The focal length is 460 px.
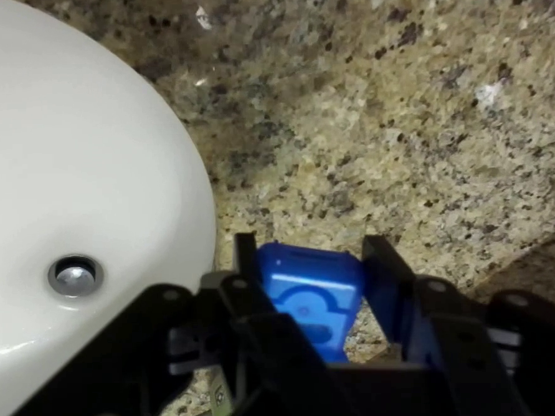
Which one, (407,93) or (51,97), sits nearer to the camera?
(51,97)

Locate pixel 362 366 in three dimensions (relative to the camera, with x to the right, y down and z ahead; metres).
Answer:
(0.018, 0.034, 0.099)

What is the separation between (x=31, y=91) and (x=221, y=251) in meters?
0.14

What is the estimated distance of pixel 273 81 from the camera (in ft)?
0.80

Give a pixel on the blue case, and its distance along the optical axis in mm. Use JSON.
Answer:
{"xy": [309, 296], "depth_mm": 162}

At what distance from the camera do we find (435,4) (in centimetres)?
24.8

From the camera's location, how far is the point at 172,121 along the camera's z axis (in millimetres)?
239

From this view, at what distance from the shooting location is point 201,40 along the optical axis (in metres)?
0.22

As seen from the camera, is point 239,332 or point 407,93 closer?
point 239,332

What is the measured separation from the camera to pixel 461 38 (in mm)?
263

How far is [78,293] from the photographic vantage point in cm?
27.8

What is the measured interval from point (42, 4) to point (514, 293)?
0.697 feet

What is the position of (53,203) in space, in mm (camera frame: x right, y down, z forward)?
(-124, -2, 243)

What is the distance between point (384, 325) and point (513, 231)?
247 millimetres

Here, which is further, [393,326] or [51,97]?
[51,97]

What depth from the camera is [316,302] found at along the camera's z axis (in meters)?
0.16

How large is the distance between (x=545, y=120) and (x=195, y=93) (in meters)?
0.23

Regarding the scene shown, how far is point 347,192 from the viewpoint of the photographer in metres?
0.29
